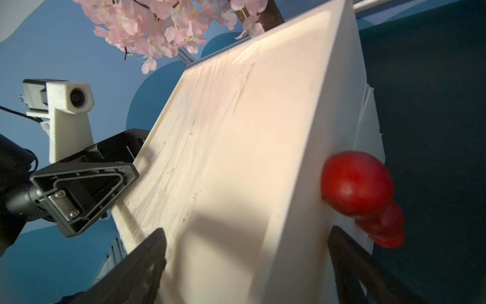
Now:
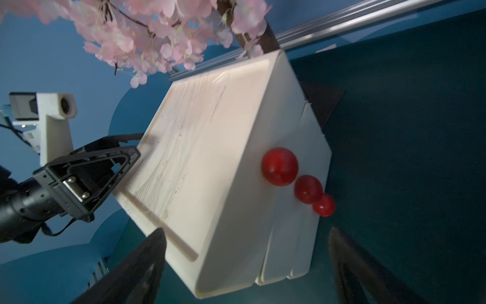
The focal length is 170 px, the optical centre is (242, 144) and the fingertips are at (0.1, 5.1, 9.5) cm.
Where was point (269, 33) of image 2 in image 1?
[273, 11]
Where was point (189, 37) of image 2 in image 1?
[190, 18]
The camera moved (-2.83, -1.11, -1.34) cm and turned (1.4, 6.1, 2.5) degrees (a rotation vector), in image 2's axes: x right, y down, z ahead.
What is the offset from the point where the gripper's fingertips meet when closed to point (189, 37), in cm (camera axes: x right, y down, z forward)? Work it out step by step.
Same point in image 1: (190, 18)
Lens distortion: small
With the camera's turn undone = (190, 18) rotated by (-1.4, -6.1, -2.5) degrees = (165, 22)
Disparity in x = 165 - 189 = -24 px
Pixels from centre = 165 - 242 = -77 px
Depth = (focal length · move right - pixels from centre · move ahead) / disparity = (170 · (-2.83) - (-77) · (-1.34)) / (-24) = (-481.1 - 103.18) / (-24) = -584.28 / (-24) = 24.3 cm
Right of the camera ≈ -7.7 cm
Down from the camera ≈ -14.2 cm
Offset = (right, down, depth) - fingertips = (-7.7, -14.2, 24.3) - (0.1, 5.1, 9.5) = (-7.8, -19.3, 14.8) cm
Between the fingers? no
